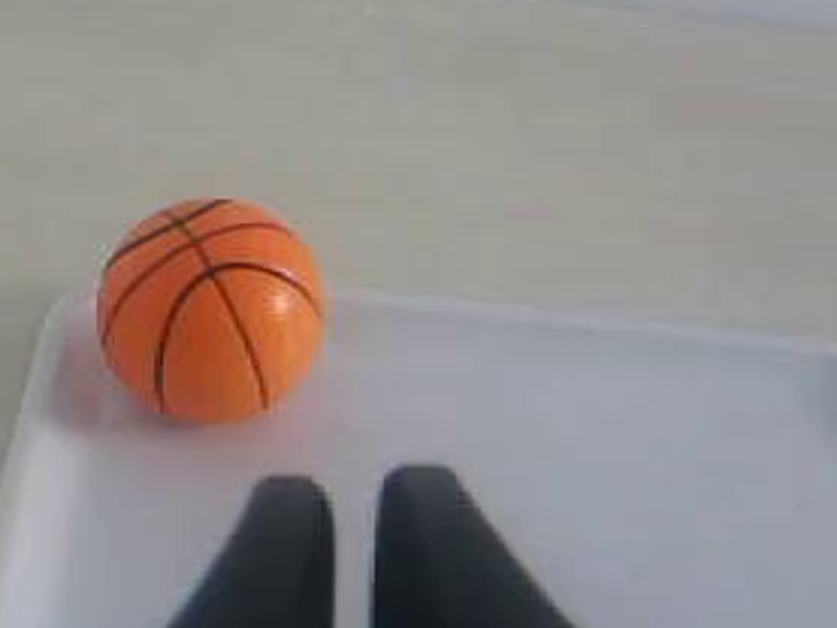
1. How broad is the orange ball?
2.3 inches.
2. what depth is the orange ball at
14.5 inches.
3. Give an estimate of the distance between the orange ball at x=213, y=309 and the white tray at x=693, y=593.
5.5 inches.
